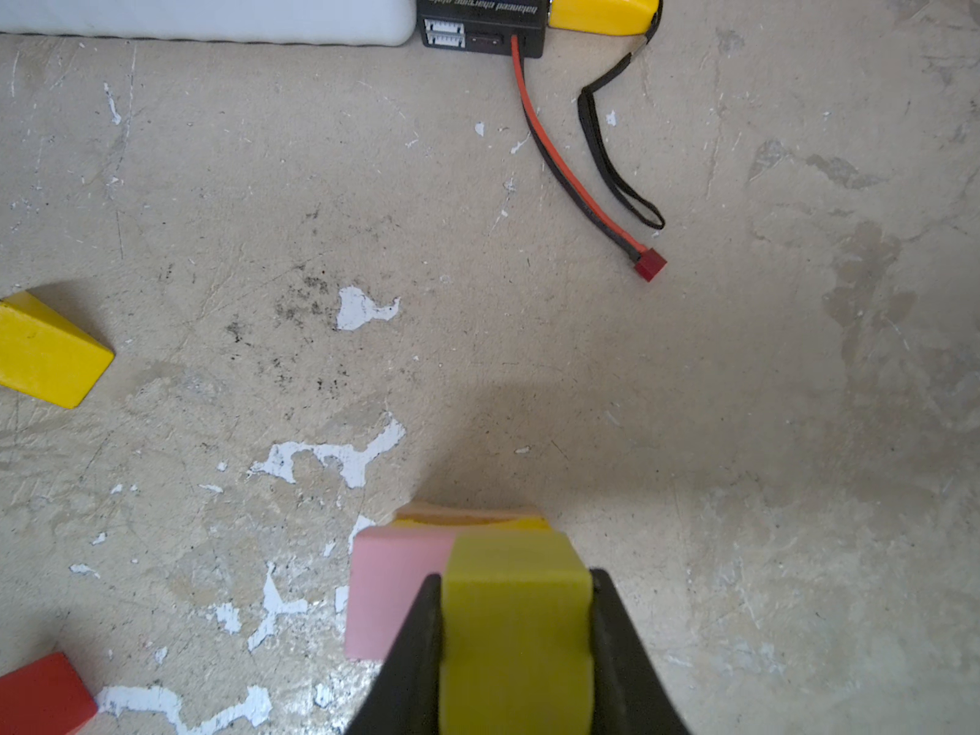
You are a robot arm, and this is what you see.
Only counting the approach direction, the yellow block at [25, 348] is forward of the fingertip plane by 10.0 cm.
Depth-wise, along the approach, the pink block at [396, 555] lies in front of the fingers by 1.7 cm.
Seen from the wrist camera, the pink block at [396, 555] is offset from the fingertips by 2.9 cm to the left.
